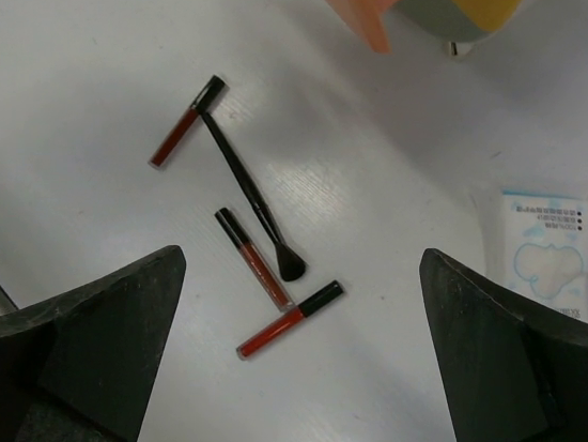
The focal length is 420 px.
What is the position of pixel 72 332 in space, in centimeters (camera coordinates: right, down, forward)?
(-4.4, 2.2, 8.6)

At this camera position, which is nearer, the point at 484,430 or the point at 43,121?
the point at 484,430

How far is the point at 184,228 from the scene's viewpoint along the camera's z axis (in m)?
0.389

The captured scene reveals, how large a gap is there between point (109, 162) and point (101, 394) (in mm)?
357

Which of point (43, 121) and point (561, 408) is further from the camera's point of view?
point (43, 121)

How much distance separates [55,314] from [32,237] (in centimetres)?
39.4

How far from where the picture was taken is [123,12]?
430 millimetres

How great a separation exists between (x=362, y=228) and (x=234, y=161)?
0.425 feet

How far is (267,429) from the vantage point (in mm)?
354

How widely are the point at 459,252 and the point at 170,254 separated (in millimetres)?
260

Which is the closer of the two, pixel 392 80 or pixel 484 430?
pixel 484 430

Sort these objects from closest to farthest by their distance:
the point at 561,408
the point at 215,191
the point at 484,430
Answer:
1. the point at 561,408
2. the point at 484,430
3. the point at 215,191

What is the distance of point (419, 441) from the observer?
0.327m

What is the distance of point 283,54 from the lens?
0.386m

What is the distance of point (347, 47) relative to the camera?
37.3cm

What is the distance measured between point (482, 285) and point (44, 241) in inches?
16.95

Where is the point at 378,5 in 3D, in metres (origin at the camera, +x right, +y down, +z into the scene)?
(0.037, -0.093, 0.175)

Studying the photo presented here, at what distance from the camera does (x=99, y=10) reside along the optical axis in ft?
1.433

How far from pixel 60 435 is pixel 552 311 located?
0.333 feet

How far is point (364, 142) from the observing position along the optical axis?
361mm

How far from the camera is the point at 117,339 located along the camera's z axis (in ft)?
0.345

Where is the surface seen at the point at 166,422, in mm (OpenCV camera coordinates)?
(-110, 174, 375)

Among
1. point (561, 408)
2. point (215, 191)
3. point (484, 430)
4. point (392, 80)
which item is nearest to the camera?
point (561, 408)
